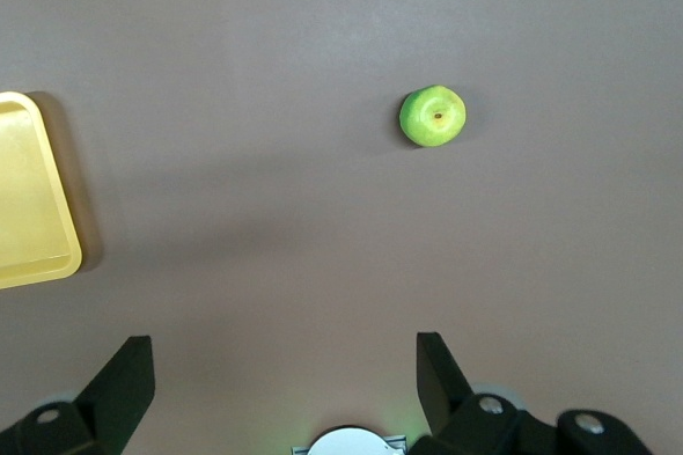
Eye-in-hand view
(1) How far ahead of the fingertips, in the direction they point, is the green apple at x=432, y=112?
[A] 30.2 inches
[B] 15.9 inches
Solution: B
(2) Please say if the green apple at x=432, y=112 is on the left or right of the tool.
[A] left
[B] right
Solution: B
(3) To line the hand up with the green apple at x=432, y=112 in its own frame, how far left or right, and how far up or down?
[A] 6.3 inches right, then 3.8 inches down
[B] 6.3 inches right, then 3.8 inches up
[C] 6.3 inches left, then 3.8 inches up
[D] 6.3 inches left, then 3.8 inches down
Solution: B
